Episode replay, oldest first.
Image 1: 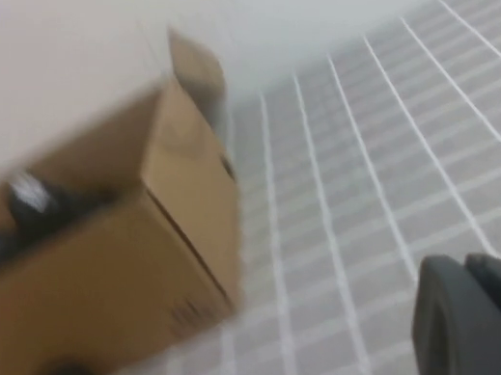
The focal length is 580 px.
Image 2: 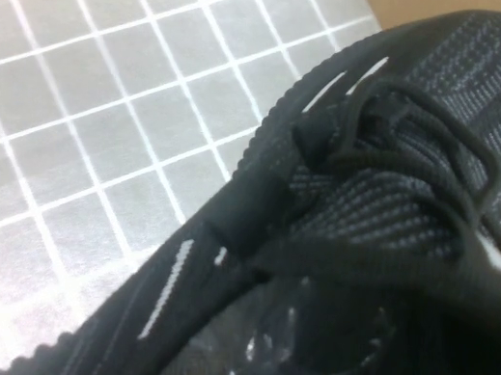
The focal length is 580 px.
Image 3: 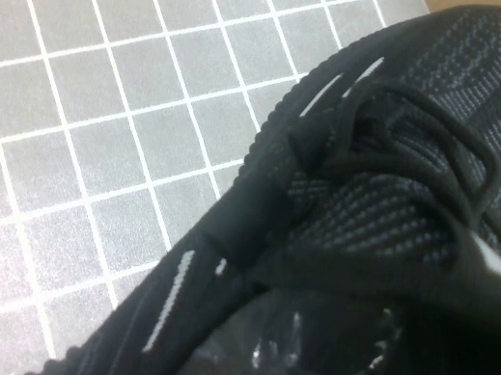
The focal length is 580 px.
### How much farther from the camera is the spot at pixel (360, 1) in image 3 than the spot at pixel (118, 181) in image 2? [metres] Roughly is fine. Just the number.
0.07

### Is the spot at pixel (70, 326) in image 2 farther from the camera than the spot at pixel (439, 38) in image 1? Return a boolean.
False

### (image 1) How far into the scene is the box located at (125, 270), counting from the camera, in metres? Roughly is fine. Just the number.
0.42

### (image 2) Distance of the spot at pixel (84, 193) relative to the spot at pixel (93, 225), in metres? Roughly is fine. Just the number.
0.02

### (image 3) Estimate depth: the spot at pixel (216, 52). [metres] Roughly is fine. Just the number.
0.39

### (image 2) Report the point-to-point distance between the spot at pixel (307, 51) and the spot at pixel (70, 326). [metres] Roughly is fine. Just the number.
0.25

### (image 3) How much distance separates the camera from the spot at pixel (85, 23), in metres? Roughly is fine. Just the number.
0.38

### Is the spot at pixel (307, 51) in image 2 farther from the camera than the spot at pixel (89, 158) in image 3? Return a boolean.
True

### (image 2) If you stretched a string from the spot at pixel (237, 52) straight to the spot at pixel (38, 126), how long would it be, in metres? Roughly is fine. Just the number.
0.14

